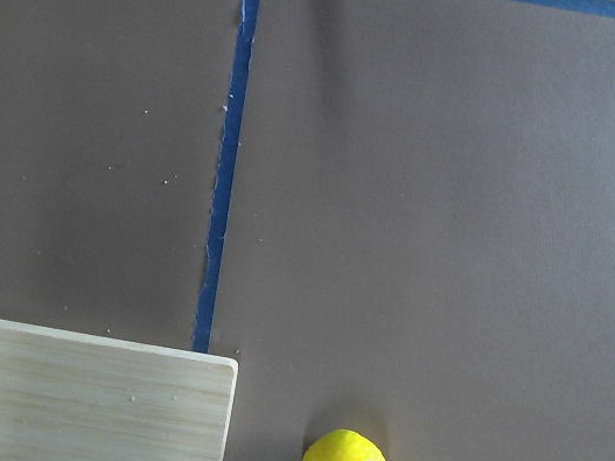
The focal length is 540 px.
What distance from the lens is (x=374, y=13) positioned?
0.327m

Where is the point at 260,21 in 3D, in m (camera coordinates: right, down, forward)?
(-0.028, -0.125, 0.326)

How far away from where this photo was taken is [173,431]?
1.036 feet

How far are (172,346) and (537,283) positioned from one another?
0.226m

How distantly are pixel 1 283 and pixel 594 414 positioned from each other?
37.1 cm

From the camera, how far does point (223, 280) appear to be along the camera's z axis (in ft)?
1.072

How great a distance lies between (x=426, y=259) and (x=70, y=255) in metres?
0.214

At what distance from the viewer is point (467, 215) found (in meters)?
0.327

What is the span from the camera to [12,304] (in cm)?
32.6

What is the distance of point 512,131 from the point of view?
0.327 metres

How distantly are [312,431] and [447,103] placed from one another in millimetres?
216

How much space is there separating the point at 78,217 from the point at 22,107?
2.86 inches

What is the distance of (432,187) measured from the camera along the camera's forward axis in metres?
0.327

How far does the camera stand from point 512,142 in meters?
0.327

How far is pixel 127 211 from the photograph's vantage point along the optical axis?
1.072 ft

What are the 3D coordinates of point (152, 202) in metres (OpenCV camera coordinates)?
(-0.093, -0.017, 0.327)

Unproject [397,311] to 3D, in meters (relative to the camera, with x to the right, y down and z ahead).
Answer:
(0.055, 0.049, 0.327)

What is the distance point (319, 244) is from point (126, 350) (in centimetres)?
12.8
